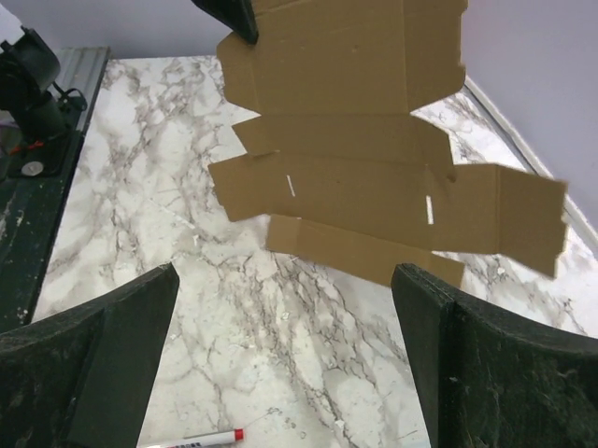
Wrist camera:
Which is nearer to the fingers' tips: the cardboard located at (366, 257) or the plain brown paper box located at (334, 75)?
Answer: plain brown paper box
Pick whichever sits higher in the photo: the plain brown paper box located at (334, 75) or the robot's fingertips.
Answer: the plain brown paper box located at (334, 75)
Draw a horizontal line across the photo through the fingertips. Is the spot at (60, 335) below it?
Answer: yes
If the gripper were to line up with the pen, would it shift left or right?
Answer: left
